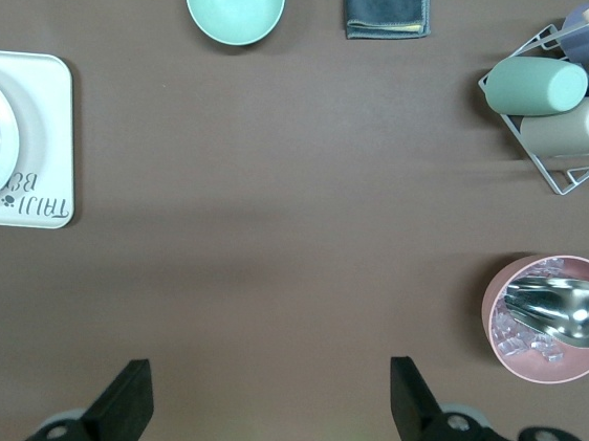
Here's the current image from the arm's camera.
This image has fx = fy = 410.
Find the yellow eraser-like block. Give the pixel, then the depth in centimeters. Yellow eraser-like block not found.
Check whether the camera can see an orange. No.
Taking depth into account, what's the distance between point (395, 233) and point (17, 318)? [centimeters] Digits only. 64.4
